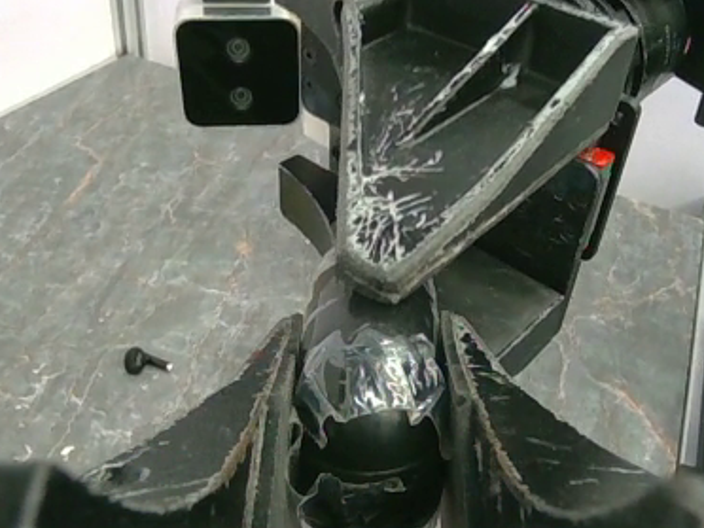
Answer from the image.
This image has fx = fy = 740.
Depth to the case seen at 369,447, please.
Estimated at 10.6cm.
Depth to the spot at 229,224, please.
Estimated at 66.0cm.
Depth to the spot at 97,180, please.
Estimated at 70.0cm.
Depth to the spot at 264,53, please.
Estimated at 24.8cm.
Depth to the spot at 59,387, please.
Estimated at 50.1cm.
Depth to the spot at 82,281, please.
Estimated at 58.5cm.
